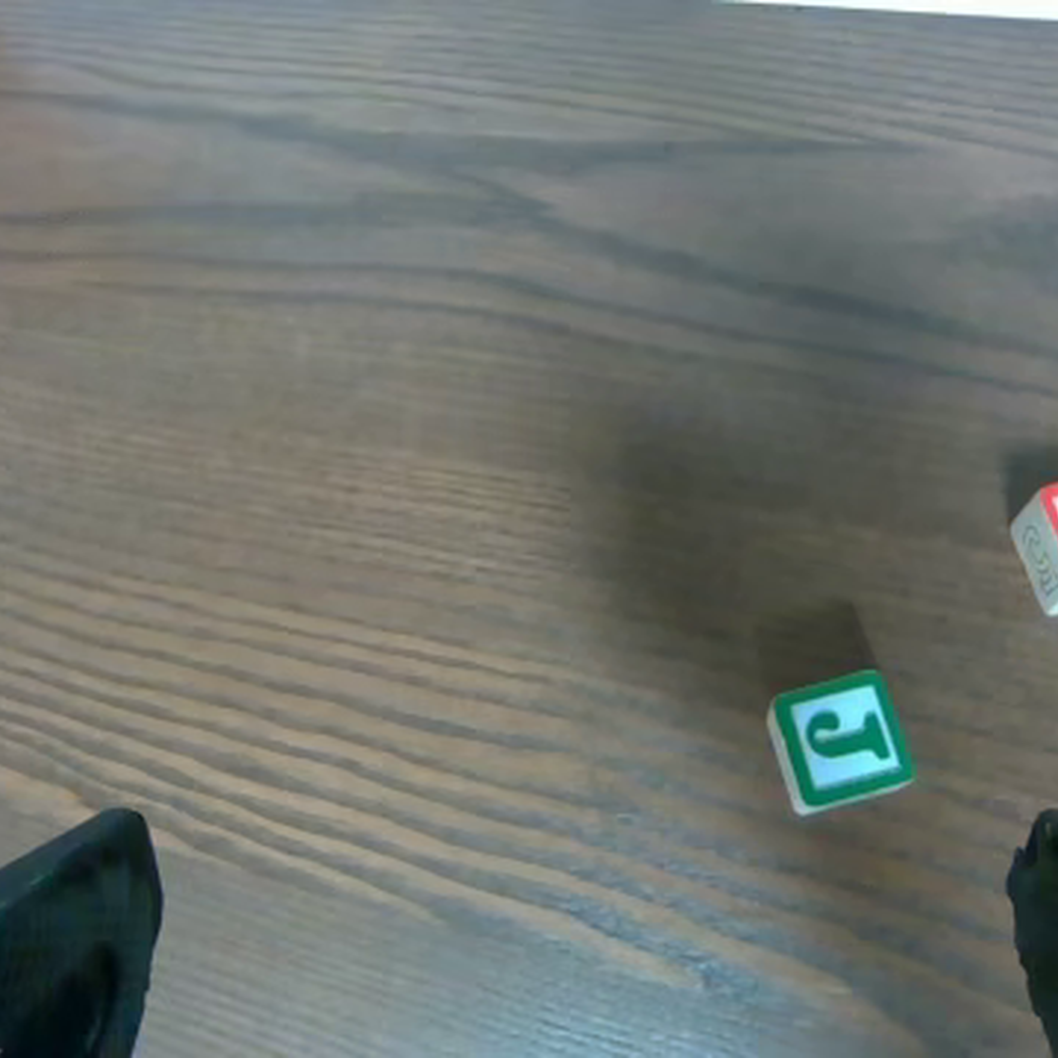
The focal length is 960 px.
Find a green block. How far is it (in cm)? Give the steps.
Location: (841, 745)
Endpoints: (780, 758), (899, 724)
Span in pixels = sqrt((899 - 780)**2 + (758 - 724)**2) = 124 px
Real span ~ 3.2 cm
Distance = focal length * real span / span in pixels = 960 * 3.2 / 124 = 24.8 cm
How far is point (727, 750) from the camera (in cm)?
28.0
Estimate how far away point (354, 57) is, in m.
0.396
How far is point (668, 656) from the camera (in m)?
0.292
